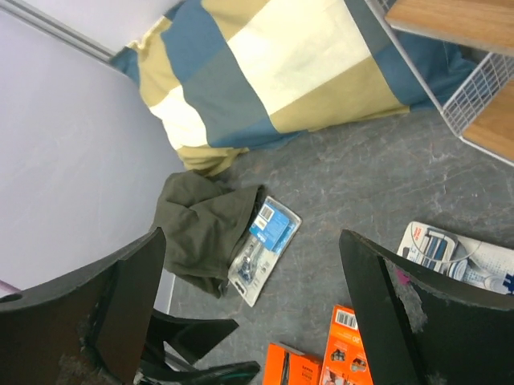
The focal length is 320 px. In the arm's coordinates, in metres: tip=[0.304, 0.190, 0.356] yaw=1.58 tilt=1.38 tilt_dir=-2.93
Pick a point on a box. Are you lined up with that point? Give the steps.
Box: at (290, 366)
Spot straight below the gripper: (460, 293)
Error right in the picture ≈ -0.250 m
Error up in the picture ≈ -0.089 m
Picture right, in the arm's axes = (cos(yaw), sin(yaw)) = (cos(1.58), sin(1.58)) = (-0.009, 1.000)
Picture up, in the arm's axes = (-sin(yaw), cos(yaw)) = (-1.000, -0.009)
Move = error right × picture right + error up × picture up = -0.250 × (-0.009, 1.000) + (-0.089) × (-1.000, -0.009) = (0.091, -0.249) m
Target = tip + move = (0.304, 0.190) + (0.091, -0.249) = (0.395, -0.059) m
Length of the move = √(0.091² + (-0.249)²) = 0.265 m
Lined up (within 0.02 m)? 0.265 ≥ 0.02, so no
